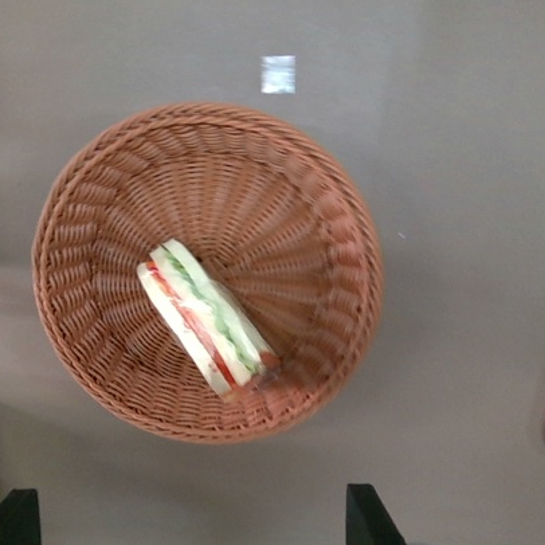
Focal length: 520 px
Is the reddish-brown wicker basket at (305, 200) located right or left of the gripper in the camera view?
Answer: Right
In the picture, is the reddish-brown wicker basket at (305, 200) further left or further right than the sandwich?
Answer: Right
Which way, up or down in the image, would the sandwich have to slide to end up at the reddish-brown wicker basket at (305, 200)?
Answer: Up
